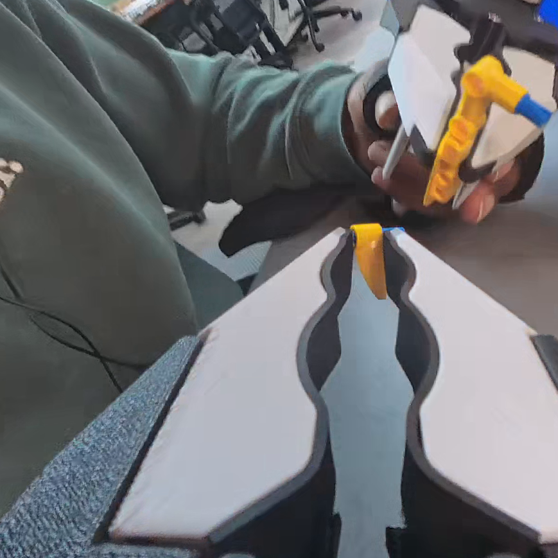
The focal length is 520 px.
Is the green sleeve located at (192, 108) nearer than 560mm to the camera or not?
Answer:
Yes
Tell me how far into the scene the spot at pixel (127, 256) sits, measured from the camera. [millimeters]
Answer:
322mm
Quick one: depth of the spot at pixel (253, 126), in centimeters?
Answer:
41.1cm
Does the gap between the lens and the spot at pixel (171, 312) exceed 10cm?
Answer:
Yes
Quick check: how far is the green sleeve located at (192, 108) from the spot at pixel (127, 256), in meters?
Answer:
0.175m
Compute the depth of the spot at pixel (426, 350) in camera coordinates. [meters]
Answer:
0.095m
